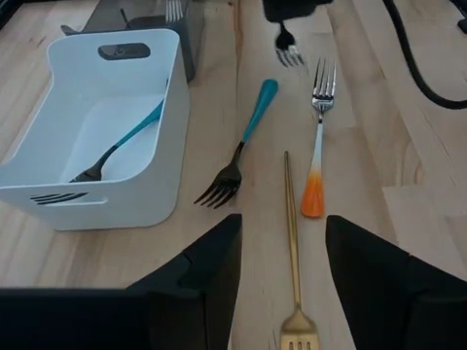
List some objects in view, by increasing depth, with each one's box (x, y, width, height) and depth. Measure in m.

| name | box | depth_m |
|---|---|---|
| teal and black fork | [30, 99, 133, 106] | 0.291 |
| teal and black fork | [195, 80, 83, 129] | 0.304 |
| silver fork | [302, 59, 35, 159] | 0.386 |

